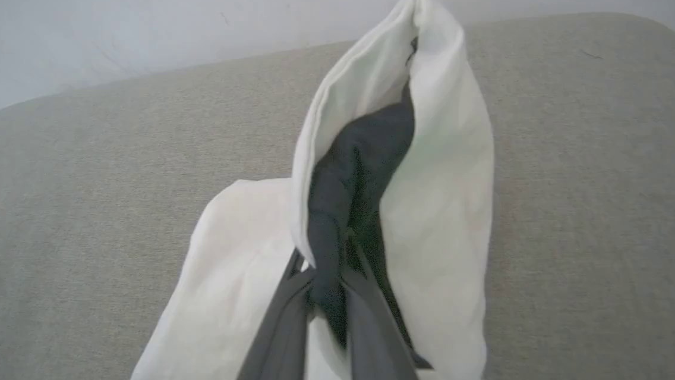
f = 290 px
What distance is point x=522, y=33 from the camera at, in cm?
32.8 cm
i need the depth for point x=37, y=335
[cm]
21.7 cm
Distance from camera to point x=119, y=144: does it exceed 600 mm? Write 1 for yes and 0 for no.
0
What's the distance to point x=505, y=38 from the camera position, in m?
0.325 m
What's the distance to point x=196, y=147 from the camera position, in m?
0.287 m
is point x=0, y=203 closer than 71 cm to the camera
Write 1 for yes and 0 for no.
1
